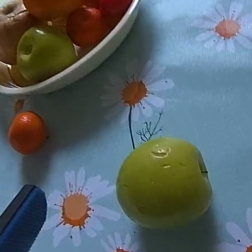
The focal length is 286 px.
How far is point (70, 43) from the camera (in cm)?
23.2
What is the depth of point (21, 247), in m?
0.084
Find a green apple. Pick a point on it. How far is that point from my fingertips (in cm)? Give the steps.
Where the fingertips would meet: pixel (165, 187), depth ~ 12.9 cm
Green apple: pixel (162, 183), depth ~ 13.7 cm
Forward = object depth - fingertip depth = 13.7 - 12.9 = 0.8 cm
Right of the fingertips ~ -0.1 cm
Down from the fingertips ~ 0.0 cm
Distance = sqrt(forward**2 + right**2 + down**2) = sqrt(0.8**2 + (-0.1)**2 + 0.0**2) = 0.8 cm
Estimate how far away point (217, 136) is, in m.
0.192
